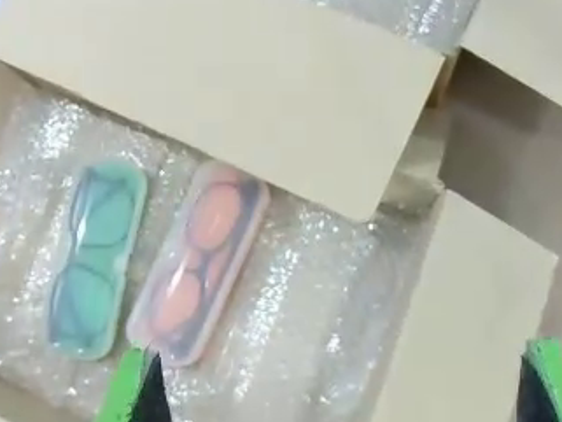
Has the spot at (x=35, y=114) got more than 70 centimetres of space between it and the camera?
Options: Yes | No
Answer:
No
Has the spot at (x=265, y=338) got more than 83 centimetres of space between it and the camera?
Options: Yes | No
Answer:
No
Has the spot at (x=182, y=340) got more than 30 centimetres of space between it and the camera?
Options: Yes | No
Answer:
Yes
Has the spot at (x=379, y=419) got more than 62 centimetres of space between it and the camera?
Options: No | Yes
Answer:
No
